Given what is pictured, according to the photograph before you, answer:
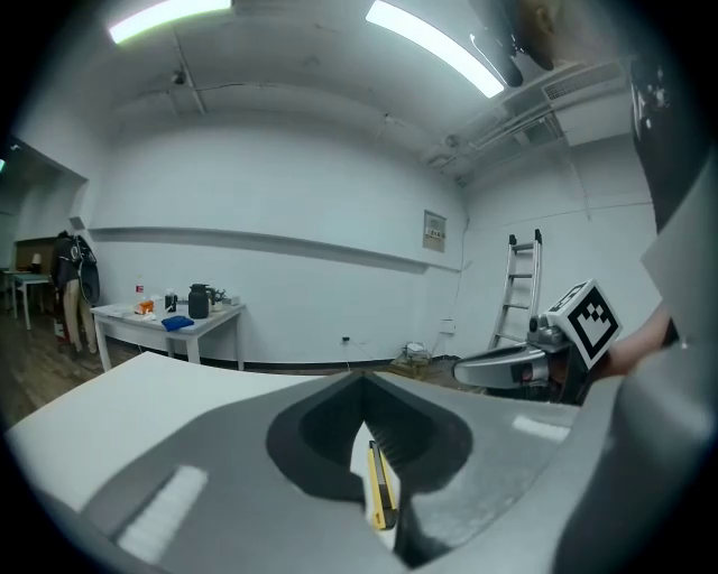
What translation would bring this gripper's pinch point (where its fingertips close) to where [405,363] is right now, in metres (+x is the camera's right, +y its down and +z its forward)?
(0.470, 0.773, 1.564)

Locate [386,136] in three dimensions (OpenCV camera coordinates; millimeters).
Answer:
(329, -1903, 1713)

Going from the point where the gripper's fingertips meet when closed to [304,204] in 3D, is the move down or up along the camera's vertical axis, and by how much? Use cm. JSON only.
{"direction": "up", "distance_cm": 90.2}

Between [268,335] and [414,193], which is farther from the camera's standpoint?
[414,193]

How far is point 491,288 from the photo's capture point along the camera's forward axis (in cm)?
193.0

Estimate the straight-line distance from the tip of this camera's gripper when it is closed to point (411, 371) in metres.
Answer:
1.78

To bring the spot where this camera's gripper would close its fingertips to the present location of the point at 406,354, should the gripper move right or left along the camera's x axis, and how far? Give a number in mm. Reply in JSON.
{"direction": "right", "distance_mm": 498}

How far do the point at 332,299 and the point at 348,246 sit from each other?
617mm

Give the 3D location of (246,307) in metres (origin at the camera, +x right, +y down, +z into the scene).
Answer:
(-1.167, 0.221, 1.534)

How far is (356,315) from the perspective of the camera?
6.440 ft

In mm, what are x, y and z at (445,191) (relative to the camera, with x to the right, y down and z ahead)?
(1325, -1480, 2264)

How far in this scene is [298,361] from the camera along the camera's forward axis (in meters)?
1.76

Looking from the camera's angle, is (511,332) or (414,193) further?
(414,193)

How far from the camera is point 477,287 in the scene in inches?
84.38

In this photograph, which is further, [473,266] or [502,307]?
[473,266]

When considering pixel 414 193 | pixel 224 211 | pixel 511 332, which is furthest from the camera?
pixel 414 193

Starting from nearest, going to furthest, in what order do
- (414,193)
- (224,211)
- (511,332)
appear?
(224,211) < (511,332) < (414,193)

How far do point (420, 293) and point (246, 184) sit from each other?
2.47m

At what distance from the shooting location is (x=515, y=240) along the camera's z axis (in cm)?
158.2

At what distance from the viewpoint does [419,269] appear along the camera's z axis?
2246mm

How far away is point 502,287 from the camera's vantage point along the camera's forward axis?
179.5 centimetres

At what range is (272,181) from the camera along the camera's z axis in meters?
1.47

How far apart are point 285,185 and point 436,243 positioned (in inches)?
80.11

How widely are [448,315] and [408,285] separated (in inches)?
36.86

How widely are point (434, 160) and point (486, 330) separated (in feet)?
8.21

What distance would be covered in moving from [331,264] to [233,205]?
1.19 metres

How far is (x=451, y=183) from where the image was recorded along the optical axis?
230.9 centimetres
